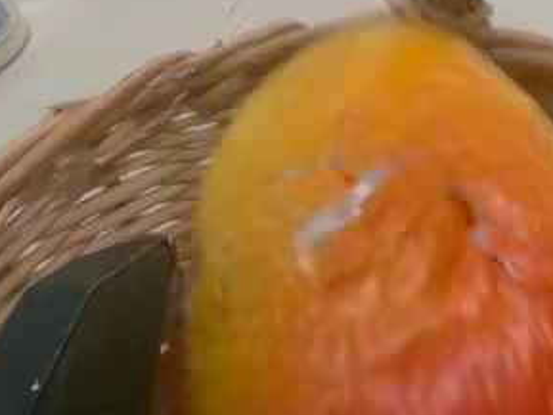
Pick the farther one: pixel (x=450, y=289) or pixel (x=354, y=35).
pixel (x=354, y=35)
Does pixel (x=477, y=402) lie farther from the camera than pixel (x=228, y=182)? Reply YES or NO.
NO
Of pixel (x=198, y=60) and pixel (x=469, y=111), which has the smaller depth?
pixel (x=469, y=111)
